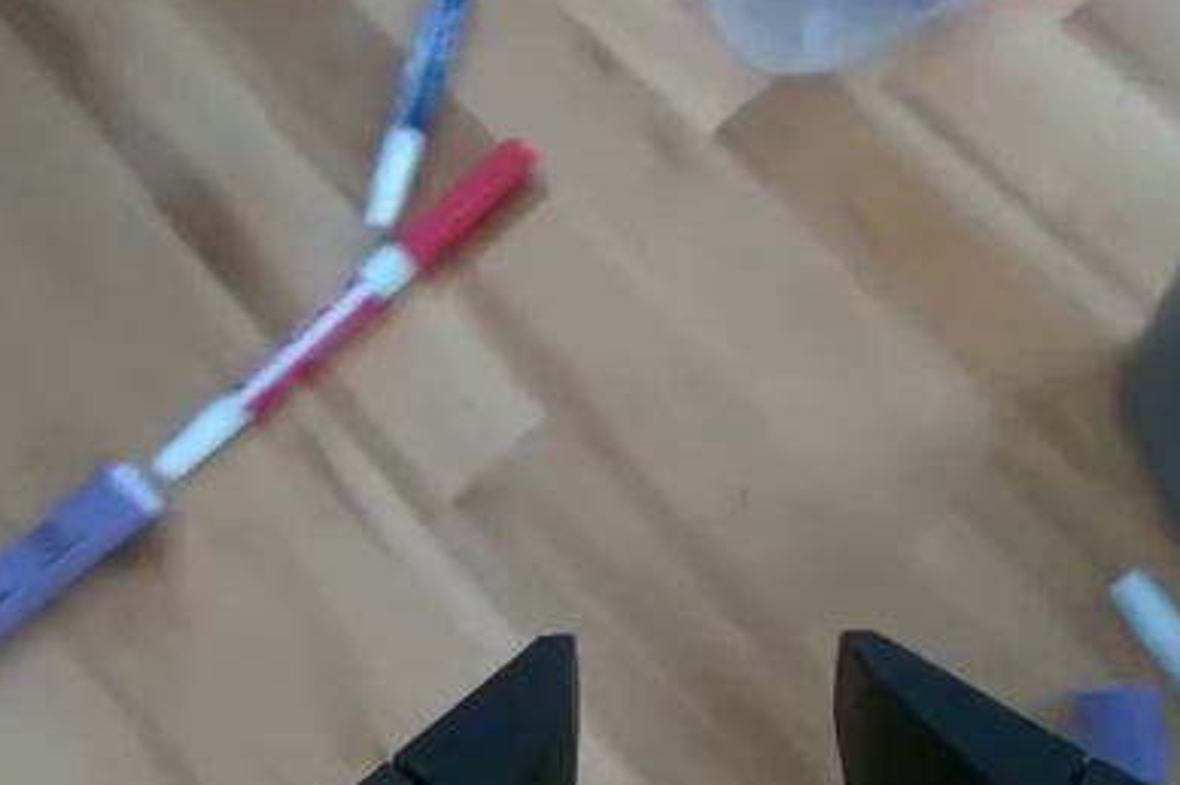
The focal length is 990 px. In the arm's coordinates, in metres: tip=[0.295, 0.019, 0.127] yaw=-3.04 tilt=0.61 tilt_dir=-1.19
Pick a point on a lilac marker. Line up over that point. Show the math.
Lilac marker: pixel (114, 506)
Spot straight below the gripper: (770, 704)
Offset right in the image ≈ -0.171 m
Offset up in the image ≈ 0.050 m
Image right, in the arm's axes = (cos(yaw), sin(yaw)) = (cos(-3.04), sin(-3.04)) = (-0.995, -0.101)
Image up, in the arm's axes = (-sin(yaw), cos(yaw)) = (0.101, -0.995)
Move = offset right · image right + offset up · image up = -0.171 · (-0.995, -0.101) + 0.050 · (0.101, -0.995) = (0.175, -0.032) m
New position = tip + move = (0.295, 0.019) + (0.175, -0.032) = (0.470, -0.013) m
Length of the move = √(0.175² + (-0.032)²) = 0.178 m
Already lined up (within 0.02 m)? 0.178 ≥ 0.02, so no
